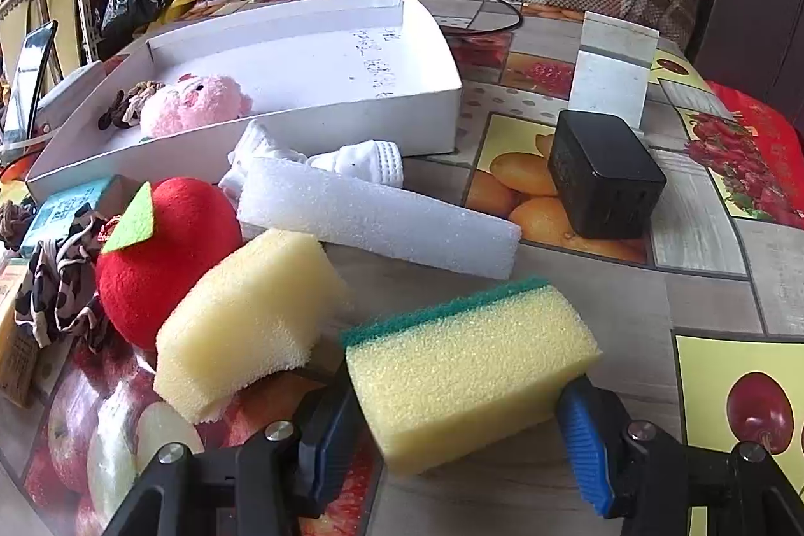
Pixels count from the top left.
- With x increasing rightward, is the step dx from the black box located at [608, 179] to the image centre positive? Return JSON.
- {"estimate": "no"}
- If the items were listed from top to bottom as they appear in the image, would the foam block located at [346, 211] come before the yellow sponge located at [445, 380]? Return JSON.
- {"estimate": "yes"}
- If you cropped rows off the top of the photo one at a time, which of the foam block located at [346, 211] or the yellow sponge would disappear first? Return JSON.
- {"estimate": "the foam block"}
